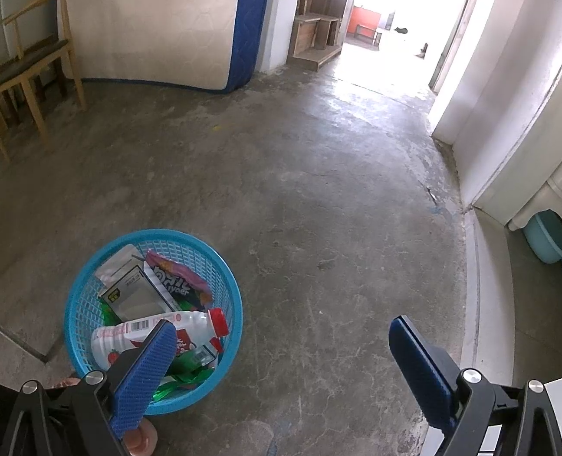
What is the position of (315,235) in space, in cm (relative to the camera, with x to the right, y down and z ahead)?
(7.9, 1.7, 61.2)

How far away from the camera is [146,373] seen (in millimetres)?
74

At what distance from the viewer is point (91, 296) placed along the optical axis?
309 mm

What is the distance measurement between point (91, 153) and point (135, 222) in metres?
0.418

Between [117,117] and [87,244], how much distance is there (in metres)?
0.631

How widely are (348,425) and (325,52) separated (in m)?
1.815

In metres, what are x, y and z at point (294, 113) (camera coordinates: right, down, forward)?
(0.048, -0.426, 0.930)

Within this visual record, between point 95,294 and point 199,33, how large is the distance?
39.58 inches

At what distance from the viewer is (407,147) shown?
35.36 inches

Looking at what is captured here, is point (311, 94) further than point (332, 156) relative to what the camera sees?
Yes

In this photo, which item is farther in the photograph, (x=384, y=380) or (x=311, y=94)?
(x=311, y=94)

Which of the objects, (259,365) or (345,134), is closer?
(259,365)

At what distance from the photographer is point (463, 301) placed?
1.782 feet

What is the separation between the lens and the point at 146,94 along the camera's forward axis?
983mm

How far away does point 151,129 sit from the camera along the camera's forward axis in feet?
2.659

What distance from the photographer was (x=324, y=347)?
463 millimetres

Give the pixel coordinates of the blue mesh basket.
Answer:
(84, 292)

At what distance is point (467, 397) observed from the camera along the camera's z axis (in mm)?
51
